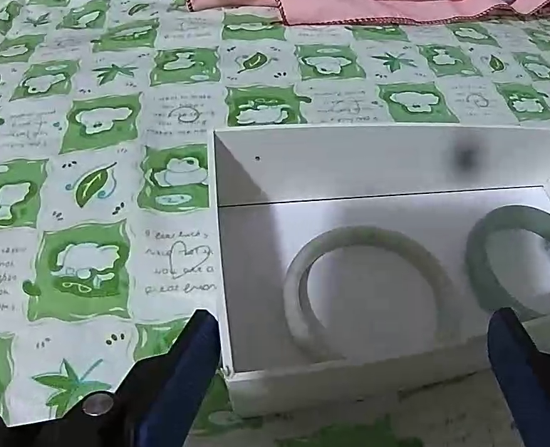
distance from the point at 126,86 to the box at pixel 398,160 is roughly 16.7 cm
Ranking the point at 126,86 and the box at pixel 398,160 by depth, the farther comes out as the point at 126,86.
Comparing how far the point at 102,170 and the point at 62,320 are from the camera, the nearer is the point at 62,320.
Looking through the camera, the point at 295,396 is about 12.5 cm away.
In this image, the depth of the point at 530,206 is roughly 19.9 cm.
